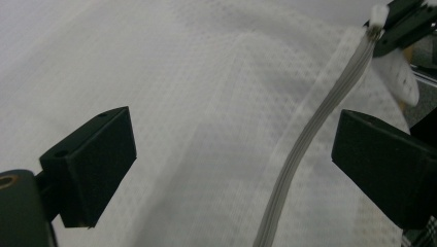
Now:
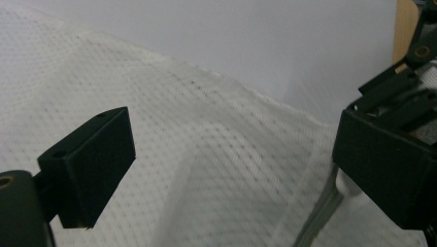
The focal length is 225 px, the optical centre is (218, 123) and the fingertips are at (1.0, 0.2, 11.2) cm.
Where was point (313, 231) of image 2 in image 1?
[329, 107]
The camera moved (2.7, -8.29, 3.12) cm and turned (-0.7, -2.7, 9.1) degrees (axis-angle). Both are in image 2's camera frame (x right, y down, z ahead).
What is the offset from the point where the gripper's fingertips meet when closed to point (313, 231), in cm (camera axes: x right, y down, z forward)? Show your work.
Same point in image 1: (329, 107)
Lens distortion: small
Corrected for the turn = (329, 107) rotated by (0.7, 2.7, -9.1) degrees = (338, 85)
Disparity in y = 85 - 231 = -146 px
Pixels from centre = 85 - 123 = -38 px
Depth = (focal length * move down - pixels from centre * move ahead) / disparity = (225 * (-8.29) - (-38) * 3.12) / (-146) = (-1865.25 - (-118.56)) / (-146) = -1746.69 / (-146) = 12.0 cm
Right of the camera = (x - centre x) * depth / focal length = (313 - 218) * 12.0 / 225 = 5.1 cm
Down from the camera = (y - centre y) * depth / focal length = (231 - 123) * 12.0 / 225 = 5.8 cm
From the fingertips = (right, down, depth) - fingertips = (5.1, 5.8, 12.0) - (1.0, 0.2, 11.2) = (4.1, 5.6, 0.8) cm
Between the fingers? no
